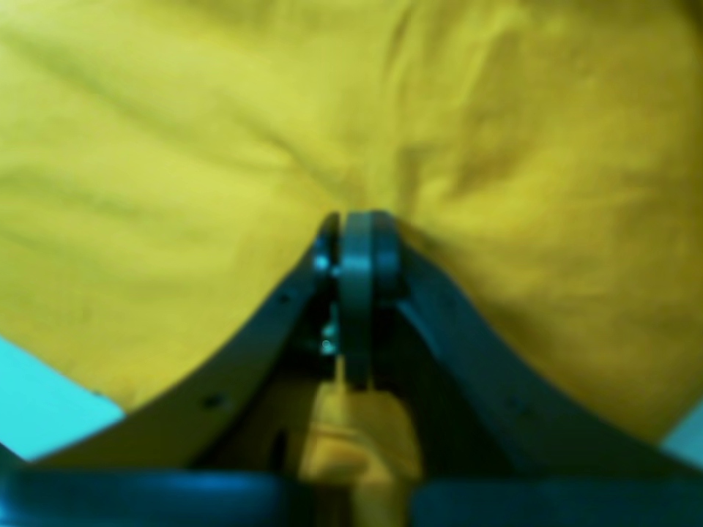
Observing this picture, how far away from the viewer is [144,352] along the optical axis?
0.188m

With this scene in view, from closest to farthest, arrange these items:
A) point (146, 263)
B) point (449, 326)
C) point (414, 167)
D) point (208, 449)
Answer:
1. point (208, 449)
2. point (449, 326)
3. point (414, 167)
4. point (146, 263)

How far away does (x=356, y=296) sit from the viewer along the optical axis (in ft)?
0.299

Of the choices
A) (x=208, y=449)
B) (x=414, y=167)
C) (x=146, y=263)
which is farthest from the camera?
(x=146, y=263)

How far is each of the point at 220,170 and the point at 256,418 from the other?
133mm

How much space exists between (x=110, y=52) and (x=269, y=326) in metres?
0.196

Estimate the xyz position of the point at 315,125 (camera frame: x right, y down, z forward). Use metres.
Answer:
(-0.014, -0.052, 0.152)

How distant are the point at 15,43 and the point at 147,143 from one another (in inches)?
5.02

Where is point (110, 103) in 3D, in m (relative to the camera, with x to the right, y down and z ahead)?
(-0.118, -0.079, 0.200)

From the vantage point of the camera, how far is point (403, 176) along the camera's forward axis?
0.431 feet

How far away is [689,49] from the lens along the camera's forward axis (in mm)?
102

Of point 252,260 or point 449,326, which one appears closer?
point 449,326

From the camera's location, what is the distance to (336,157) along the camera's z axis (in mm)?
148

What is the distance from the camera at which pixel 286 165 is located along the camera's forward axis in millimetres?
160

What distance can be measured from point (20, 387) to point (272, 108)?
199mm

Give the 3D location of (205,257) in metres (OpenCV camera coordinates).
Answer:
(-0.062, -0.003, 0.174)

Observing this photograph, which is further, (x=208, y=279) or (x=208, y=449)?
(x=208, y=279)

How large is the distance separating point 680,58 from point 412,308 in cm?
10.0

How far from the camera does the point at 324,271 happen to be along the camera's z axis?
9.5 cm

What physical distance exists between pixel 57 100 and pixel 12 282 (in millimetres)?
102

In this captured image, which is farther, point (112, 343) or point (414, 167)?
point (112, 343)

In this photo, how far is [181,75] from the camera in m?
0.179

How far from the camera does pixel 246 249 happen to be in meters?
0.167
